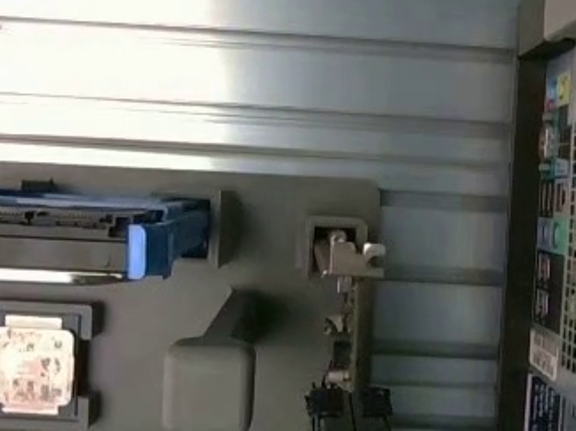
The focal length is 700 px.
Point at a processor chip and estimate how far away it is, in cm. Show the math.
Pixel: (30, 357)
Edge pixels: (30, 318), (30, 414)
Size in the image = 414 - 318 = 96 px
Actual size: about 4.8 cm
Depth = focal length * actual size / size in the image = 700 * 4.8 / 96 = 35.0 cm
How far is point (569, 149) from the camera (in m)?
0.32
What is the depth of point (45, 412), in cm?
35.0
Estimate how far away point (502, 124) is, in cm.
37.1
